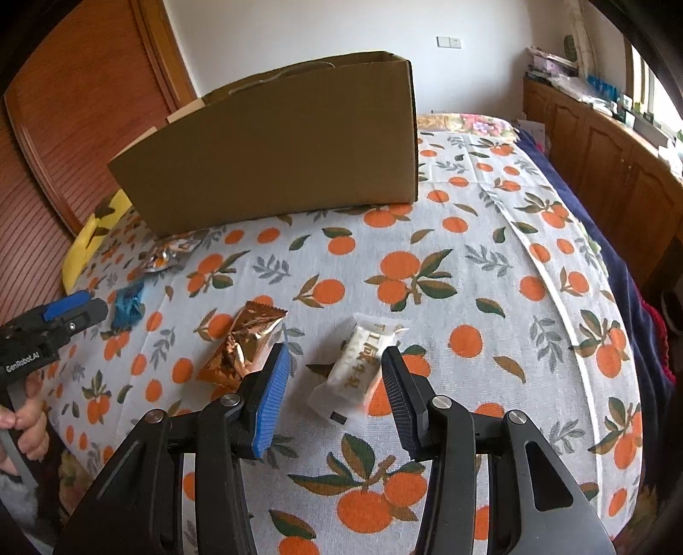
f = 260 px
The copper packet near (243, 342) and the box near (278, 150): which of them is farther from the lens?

That's the box.

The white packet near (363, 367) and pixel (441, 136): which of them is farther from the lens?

That's pixel (441, 136).

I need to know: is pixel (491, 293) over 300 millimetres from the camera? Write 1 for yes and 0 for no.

0

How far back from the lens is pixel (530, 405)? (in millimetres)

Estimated at 99 millimetres.

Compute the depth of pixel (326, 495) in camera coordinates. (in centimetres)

The depth is 9.6 centimetres.

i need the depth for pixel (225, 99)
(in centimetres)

I'd estimate 14.1 centimetres.

